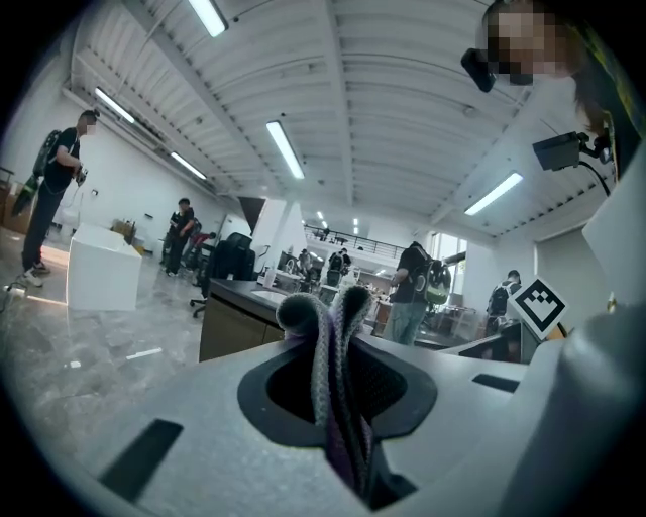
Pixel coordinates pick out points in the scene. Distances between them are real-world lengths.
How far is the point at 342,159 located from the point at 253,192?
10.358ft

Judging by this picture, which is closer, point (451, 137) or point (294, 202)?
point (451, 137)

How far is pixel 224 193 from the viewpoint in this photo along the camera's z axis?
13.558 feet

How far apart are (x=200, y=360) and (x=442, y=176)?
3.443 m

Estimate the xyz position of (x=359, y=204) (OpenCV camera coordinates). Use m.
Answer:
(0.734, -1.284, 3.472)

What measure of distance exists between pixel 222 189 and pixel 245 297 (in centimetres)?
522.5

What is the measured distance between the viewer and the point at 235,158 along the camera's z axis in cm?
283.8

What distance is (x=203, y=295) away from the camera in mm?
1465

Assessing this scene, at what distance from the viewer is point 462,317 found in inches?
117.27

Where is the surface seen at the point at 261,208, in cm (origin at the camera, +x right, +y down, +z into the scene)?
(-209.7, -157.4, 445.0)

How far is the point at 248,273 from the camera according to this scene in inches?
75.06

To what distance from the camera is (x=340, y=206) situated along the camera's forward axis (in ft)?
11.639

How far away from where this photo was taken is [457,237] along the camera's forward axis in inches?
119.80

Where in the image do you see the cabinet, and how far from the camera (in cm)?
[233, 328], 63.6 cm

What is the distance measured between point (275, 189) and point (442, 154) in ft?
12.111

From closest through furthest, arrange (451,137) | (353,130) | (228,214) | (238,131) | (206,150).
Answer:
1. (451,137)
2. (353,130)
3. (238,131)
4. (206,150)
5. (228,214)

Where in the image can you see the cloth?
(326,324)

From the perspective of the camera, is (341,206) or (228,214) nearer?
(341,206)

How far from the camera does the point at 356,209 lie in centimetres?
347.2
